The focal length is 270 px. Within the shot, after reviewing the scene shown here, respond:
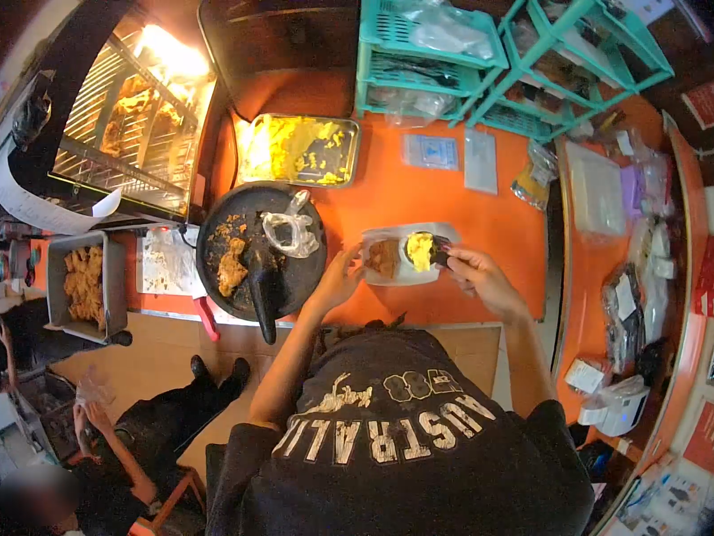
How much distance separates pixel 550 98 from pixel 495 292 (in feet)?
2.134

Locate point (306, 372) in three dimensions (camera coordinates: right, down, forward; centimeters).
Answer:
(-9.0, 18.1, 44.6)

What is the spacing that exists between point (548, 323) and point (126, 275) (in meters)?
2.257

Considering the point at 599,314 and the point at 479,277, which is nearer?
the point at 479,277

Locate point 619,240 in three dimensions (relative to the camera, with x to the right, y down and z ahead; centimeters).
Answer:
(93.3, -10.5, 63.3)

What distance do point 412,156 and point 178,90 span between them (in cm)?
65.9

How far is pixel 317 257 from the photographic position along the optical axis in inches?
25.85

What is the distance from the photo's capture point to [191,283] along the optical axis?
0.674 m

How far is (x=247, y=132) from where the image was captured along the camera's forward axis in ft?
2.185

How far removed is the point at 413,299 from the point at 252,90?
76.7 cm

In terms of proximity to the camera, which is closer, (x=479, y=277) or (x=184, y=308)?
(x=479, y=277)

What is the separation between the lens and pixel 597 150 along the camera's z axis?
1.895 feet

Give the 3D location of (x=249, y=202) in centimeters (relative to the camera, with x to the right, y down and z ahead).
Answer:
(-28.4, -17.3, 67.2)

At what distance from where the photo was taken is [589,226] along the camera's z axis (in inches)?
23.86

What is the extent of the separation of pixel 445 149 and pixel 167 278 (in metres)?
0.901

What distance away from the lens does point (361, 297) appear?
2.304ft

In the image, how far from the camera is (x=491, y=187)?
706 mm

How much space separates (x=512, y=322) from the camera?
37.2cm

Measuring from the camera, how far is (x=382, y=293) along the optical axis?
0.717 m

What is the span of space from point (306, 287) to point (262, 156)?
0.354 m
